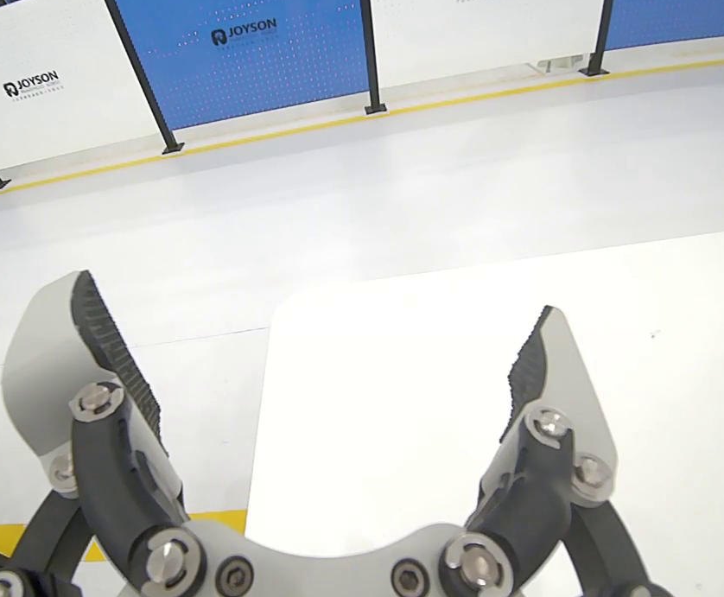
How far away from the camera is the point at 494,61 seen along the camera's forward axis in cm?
265.1

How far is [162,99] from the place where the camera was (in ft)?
8.48

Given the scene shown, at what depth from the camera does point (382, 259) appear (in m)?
1.70

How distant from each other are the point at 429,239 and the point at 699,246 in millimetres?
1277

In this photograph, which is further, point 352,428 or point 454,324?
point 454,324

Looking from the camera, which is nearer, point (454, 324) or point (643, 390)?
point (643, 390)

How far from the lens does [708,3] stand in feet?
8.23

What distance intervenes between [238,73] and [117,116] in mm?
896

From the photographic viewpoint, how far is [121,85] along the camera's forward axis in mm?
2482

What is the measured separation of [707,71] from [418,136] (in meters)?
1.87

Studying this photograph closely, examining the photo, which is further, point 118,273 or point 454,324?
point 118,273

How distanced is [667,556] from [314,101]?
2939 millimetres

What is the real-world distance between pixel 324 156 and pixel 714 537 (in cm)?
232.1

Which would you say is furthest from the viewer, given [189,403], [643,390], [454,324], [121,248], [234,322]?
[121,248]

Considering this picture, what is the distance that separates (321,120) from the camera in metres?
2.69

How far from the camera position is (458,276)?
1.647 feet

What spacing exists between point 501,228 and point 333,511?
161.6 centimetres

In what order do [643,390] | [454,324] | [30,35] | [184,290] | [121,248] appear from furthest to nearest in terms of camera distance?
[30,35] > [121,248] > [184,290] > [454,324] > [643,390]

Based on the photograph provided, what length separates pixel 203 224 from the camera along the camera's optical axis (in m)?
2.02

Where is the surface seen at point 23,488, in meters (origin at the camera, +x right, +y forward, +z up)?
(-1.007, 1.108, -0.572)

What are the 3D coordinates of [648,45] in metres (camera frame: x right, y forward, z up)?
(1.843, 2.678, 1.625)

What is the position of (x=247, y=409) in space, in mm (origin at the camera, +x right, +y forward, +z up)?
(-360, 1280, -352)

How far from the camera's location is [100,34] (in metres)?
2.26
